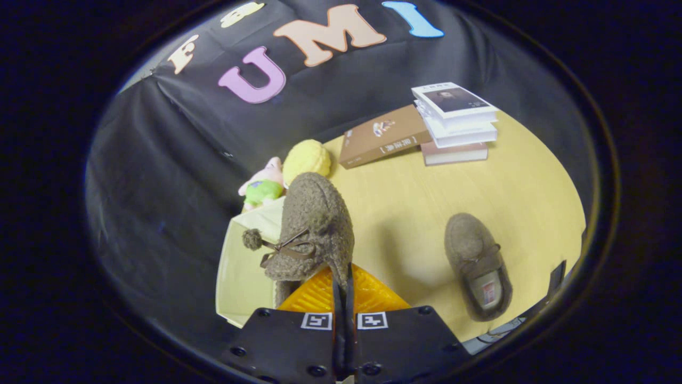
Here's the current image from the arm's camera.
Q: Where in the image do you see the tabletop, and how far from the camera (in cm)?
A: (426, 208), 32.7 cm
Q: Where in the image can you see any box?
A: (240, 266)
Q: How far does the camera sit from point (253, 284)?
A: 32.4 cm
